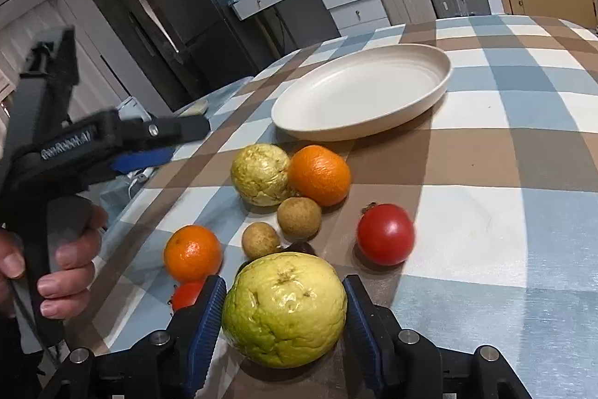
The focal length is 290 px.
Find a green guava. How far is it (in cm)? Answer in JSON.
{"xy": [286, 303], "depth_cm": 9.4}
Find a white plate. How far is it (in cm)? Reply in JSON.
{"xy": [365, 92], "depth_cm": 27.8}
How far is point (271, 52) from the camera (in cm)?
205.2
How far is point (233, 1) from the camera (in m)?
1.57
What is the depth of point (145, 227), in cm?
31.5
